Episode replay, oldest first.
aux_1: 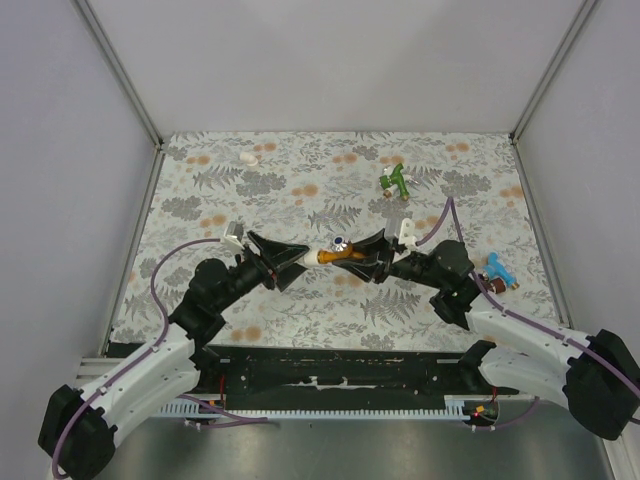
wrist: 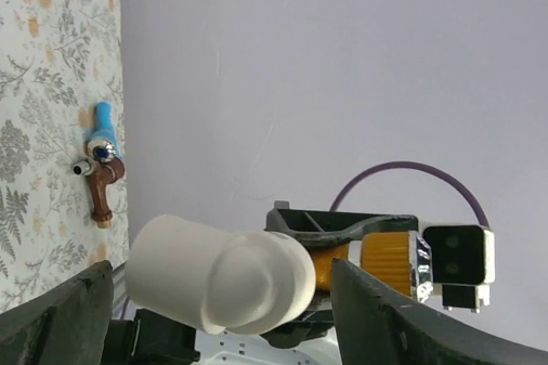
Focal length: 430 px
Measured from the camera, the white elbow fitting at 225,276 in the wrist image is 0.132 m away.
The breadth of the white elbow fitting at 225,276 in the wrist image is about 0.034 m.
